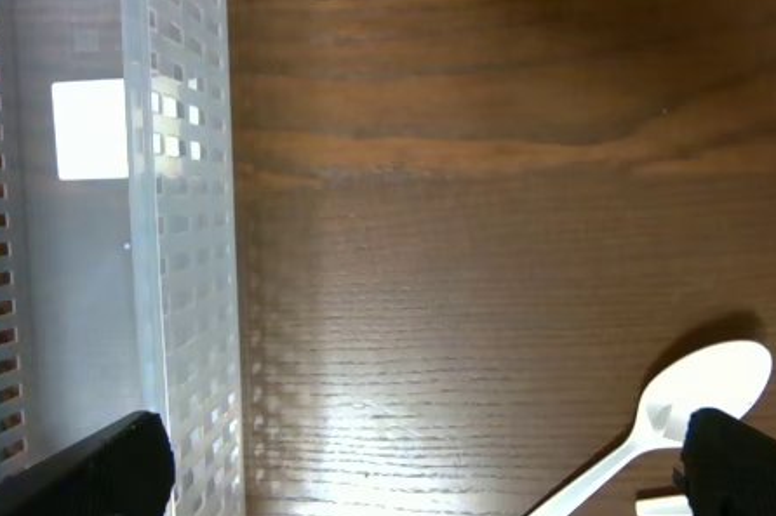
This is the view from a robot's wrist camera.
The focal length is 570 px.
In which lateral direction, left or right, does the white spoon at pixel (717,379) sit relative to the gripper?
right
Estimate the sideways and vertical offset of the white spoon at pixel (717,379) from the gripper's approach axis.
right by 12.9 cm; down by 8.0 cm
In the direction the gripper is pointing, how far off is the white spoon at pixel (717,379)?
12.6 cm
